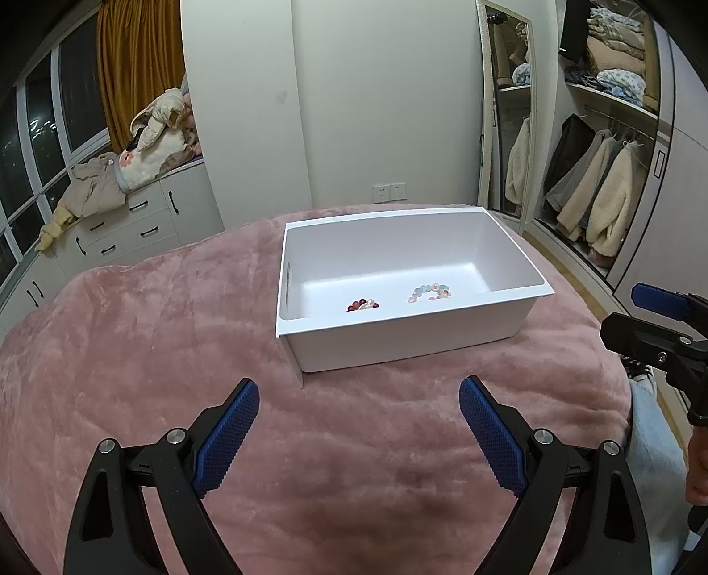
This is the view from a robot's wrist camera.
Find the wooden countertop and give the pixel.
No wooden countertop visible.
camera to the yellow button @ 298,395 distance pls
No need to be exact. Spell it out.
Not in frame.
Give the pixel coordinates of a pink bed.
131,355
